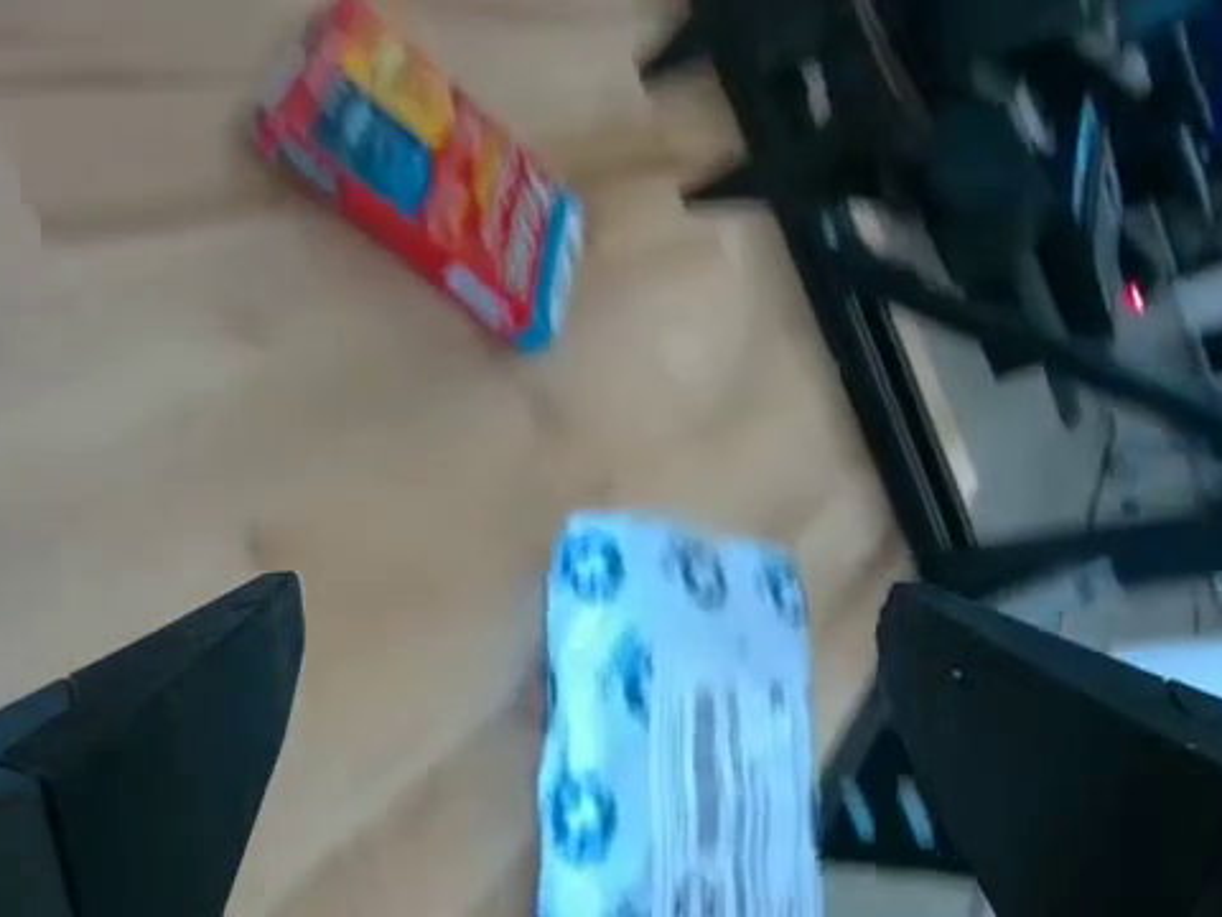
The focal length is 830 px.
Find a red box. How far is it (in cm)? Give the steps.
Position in the image: (421, 166)
Endpoints: (290, 62), (573, 279)
Size in the image = sqrt((573 - 290)**2 + (279 - 62)**2) = 357 px
Real size ~ 13.8 cm
Distance = focal length * real size / size in the image = 830 * 13.8 / 357 = 32.1 cm
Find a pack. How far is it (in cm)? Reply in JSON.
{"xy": [686, 727], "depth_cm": 29.5}
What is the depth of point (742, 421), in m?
0.484
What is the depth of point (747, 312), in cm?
51.5
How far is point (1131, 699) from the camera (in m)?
0.070
